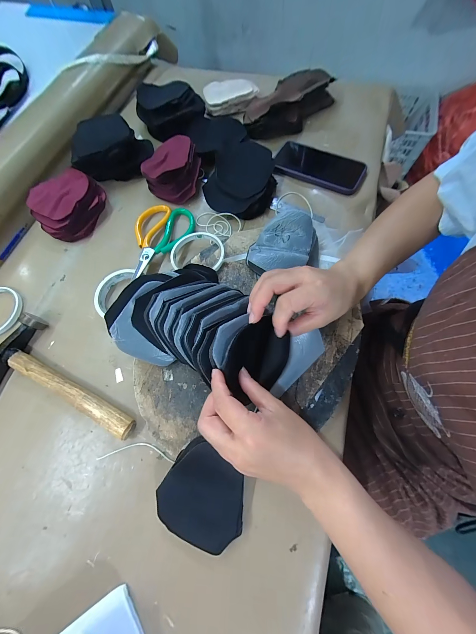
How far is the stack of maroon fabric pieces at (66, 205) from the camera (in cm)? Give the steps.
Opposite edges: (37, 222), (103, 188)
Real size across the line of sight ≈ 13.1 cm
Size in the image = sqrt((103 - 37)^2 + (222 - 188)^2) = 74 px
Focal length ≈ 230 px
Distance = focal length * real size / size in the image = 230 * 13.1 / 74 = 40.7 cm
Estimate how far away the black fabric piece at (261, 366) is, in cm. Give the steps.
Opposite edges: (289, 333), (231, 394)
Real size across the line of sight ≈ 9.1 cm
Size in the image = sqrt((289 - 231)^2 + (394 - 333)^2) = 84 px
Distance = focal length * real size / size in the image = 230 * 9.1 / 84 = 24.9 cm
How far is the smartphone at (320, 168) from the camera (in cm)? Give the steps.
Opposite edges: (275, 155), (363, 182)
Real size across the line of sight ≈ 17.9 cm
Size in the image = sqrt((363 - 275)^2 + (182 - 155)^2) = 92 px
Distance = focal length * real size / size in the image = 230 * 17.9 / 92 = 44.8 cm
